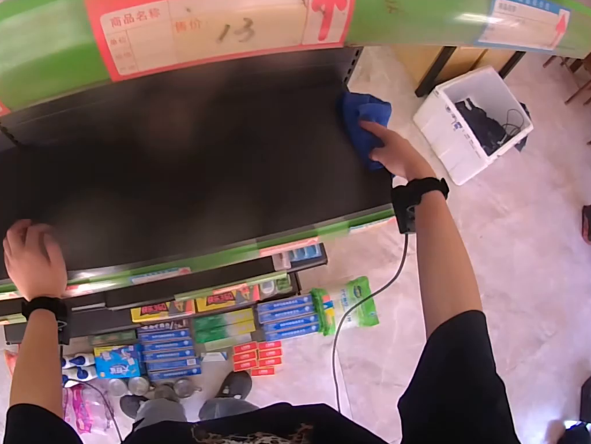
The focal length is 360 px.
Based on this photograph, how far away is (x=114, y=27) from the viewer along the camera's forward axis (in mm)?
87

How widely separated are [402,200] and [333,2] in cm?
40.3

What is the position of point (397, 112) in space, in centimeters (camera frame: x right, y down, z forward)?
(58.7, -58.6, 186.0)

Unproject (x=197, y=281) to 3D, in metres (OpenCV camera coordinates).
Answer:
(-0.237, 0.148, 0.840)

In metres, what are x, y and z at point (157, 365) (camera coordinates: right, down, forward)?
(-0.489, 0.547, 1.176)

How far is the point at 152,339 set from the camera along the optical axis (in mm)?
1198

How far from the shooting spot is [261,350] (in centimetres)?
127.3

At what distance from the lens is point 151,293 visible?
2.712 feet

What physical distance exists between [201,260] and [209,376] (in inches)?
35.85

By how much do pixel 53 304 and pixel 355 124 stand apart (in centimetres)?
52.5

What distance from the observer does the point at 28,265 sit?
371 mm

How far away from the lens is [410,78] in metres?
1.83

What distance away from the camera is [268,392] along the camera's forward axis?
124.8 centimetres

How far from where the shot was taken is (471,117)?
6.054 feet

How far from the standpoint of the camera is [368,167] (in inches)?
22.15

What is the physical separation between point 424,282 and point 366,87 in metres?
1.55
